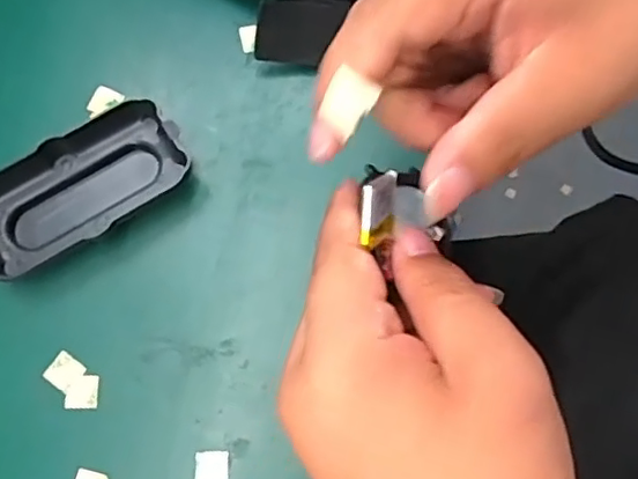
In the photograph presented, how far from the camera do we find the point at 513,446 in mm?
182

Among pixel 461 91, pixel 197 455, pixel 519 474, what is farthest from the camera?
pixel 197 455

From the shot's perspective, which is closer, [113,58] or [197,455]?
[197,455]

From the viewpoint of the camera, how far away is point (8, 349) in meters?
0.34

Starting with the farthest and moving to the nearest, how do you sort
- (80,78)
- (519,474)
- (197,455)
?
(80,78)
(197,455)
(519,474)

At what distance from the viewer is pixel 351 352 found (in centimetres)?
19.2

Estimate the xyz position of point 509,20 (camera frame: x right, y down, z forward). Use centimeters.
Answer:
(5.8, -6.7, 20.8)

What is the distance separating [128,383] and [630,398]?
9.44 inches

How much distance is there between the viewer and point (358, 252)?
219 mm

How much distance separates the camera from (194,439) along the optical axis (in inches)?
13.08

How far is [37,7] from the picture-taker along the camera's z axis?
38.2cm

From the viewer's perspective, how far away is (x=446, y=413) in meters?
0.18

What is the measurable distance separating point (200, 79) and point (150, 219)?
0.08 meters

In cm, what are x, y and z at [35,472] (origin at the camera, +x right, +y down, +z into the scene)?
(-13.7, 11.2, 32.7)

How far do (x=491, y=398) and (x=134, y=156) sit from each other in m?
0.24

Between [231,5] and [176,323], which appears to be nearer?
[176,323]

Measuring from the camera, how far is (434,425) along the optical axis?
183 mm

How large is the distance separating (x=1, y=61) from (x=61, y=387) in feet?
0.59

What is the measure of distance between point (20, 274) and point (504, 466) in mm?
257

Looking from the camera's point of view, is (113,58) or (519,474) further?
(113,58)

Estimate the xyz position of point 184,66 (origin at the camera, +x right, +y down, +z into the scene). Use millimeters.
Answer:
(-75, -96, 377)

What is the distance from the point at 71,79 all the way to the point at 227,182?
10.7cm

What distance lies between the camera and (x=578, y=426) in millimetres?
331
